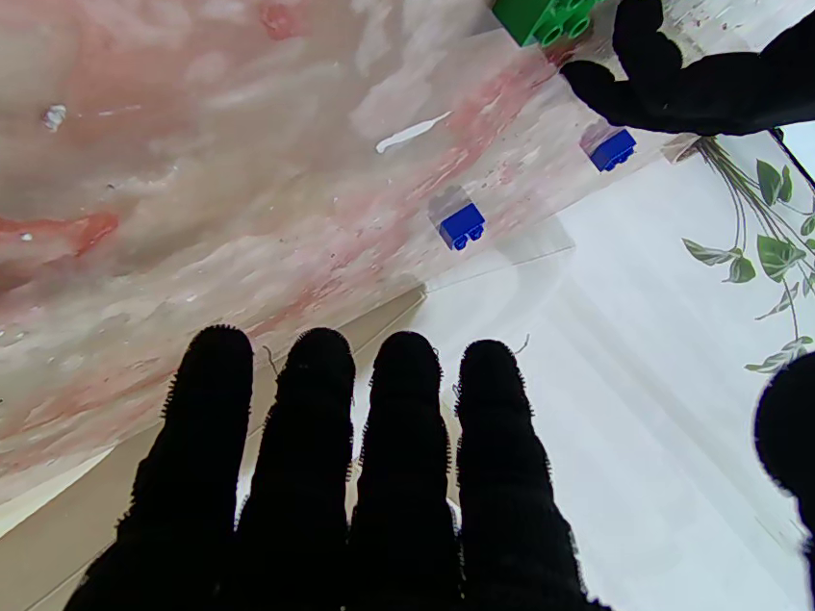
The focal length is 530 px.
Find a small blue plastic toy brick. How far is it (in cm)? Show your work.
Position in the image: (613, 152)
Edges: (594, 164), (633, 139)
Span in the image = sqrt((633 - 594)^2 + (164 - 139)^2) = 46 px
Real span ≈ 4.3 cm
Distance = focal length * real span / span in the image = 530 * 4.3 / 46 = 49.5 cm
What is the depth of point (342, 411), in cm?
11.3
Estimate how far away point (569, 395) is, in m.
0.66
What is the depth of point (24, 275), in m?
0.18
